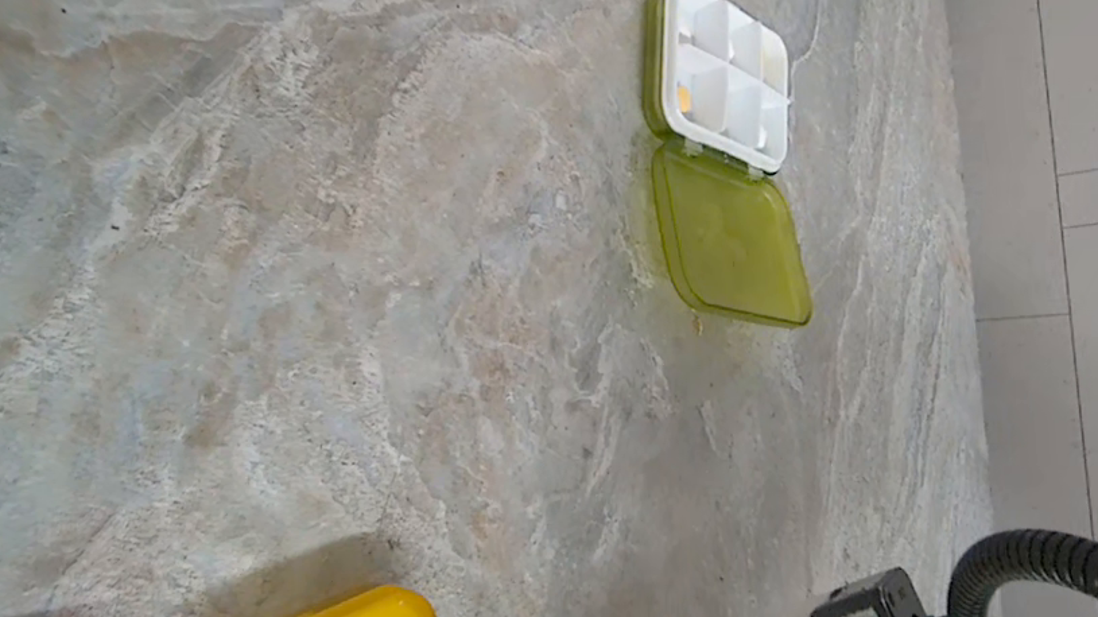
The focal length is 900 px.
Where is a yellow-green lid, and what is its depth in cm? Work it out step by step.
Location: (724, 226)
Edges: (710, 153), (747, 318)
Span in the image = √((747 − 710)² + (318 − 153)²) = 169 px
Real span ≈ 6.9 cm
Distance = focal length × real span ÷ span in the image = 900 × 6.9 ÷ 169 = 36.7 cm
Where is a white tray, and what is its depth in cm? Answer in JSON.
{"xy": [724, 58], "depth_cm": 40.2}
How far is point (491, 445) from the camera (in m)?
0.297
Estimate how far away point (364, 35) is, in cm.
27.9
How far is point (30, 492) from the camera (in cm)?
19.9
